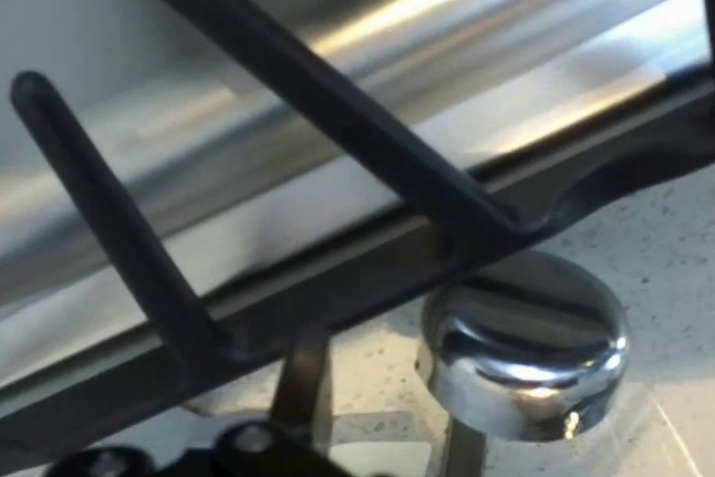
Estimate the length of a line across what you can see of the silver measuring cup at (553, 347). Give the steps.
Real size ≈ 5.3 cm
Opposite edges: (420, 337), (627, 354)
Size in the image = √((627 − 420)² + (354 − 337)²) = 208 px
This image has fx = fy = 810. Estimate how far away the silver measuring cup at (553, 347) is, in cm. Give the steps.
Depth = focal length × real size ÷ size in the image = 810 × 5.3 ÷ 208 = 20.6 cm
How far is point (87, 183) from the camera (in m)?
0.149
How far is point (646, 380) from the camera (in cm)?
29.1
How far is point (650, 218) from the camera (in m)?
0.242
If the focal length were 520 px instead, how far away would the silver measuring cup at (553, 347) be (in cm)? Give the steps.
Depth = focal length × real size ÷ size in the image = 520 × 5.3 ÷ 208 = 13.2 cm
